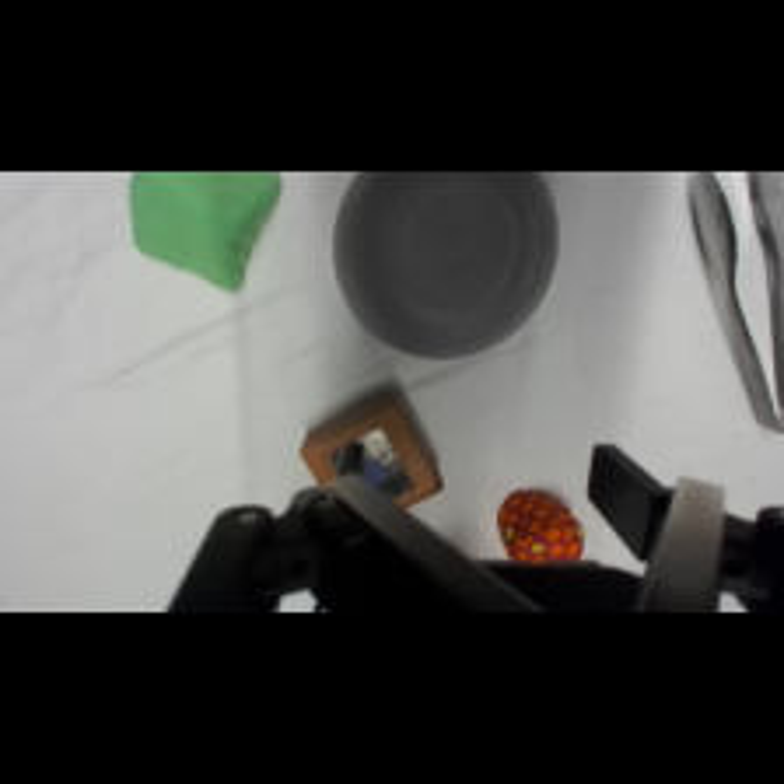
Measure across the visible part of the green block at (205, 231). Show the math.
Physical size: about 9.0 cm
Opposite edges: (134, 231), (260, 231)
Size in pixels = 260 - 134 = 126 px
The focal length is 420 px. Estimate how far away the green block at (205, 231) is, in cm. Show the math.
Distance from the camera = focal length * physical size / size in pixels = 420 * 9.0 / 126 = 30.0 cm
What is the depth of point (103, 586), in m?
0.415
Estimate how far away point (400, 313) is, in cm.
29.9
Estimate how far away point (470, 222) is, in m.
0.272
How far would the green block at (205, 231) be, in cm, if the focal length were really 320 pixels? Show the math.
Distance from the camera = focal length * physical size / size in pixels = 320 * 9.0 / 126 = 22.9 cm
